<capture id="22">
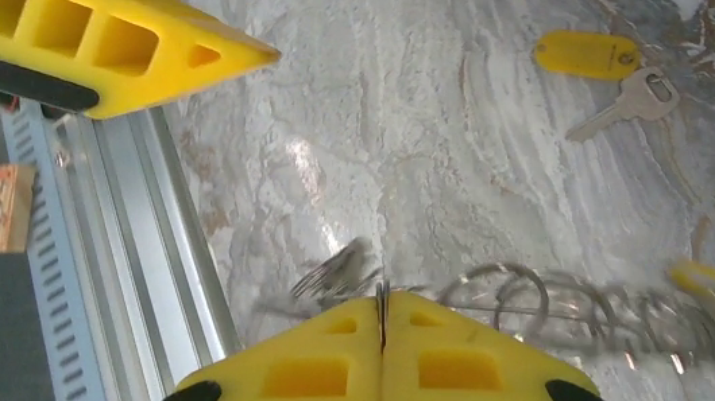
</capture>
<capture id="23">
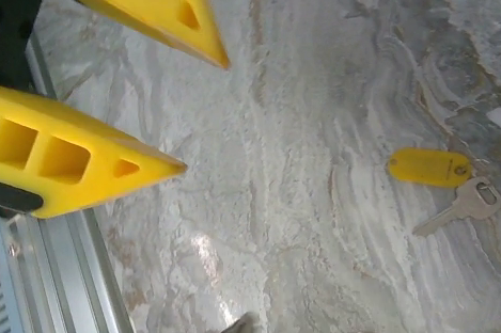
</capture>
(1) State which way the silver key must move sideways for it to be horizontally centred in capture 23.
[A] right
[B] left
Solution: B
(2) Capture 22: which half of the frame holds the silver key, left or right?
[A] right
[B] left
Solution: A
